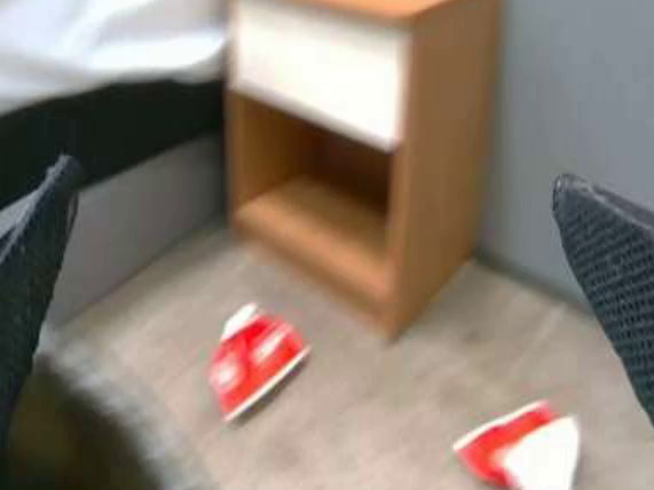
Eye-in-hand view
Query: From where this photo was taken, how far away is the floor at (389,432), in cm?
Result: 87.3
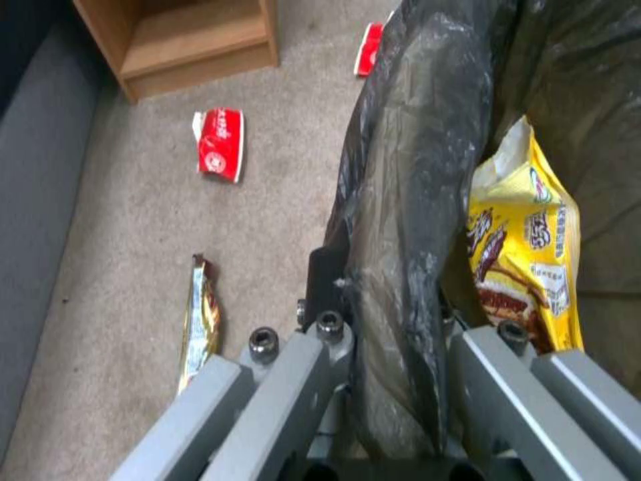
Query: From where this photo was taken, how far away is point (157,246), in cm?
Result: 66.2
